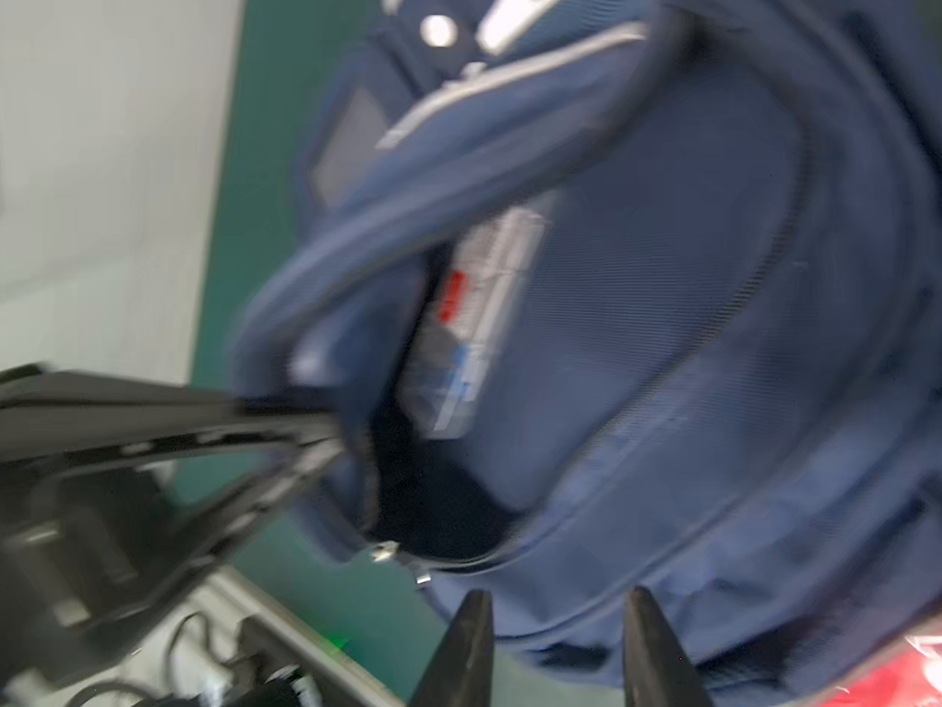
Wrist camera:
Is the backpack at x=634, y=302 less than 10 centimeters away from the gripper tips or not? no
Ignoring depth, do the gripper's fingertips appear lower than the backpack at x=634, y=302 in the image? yes
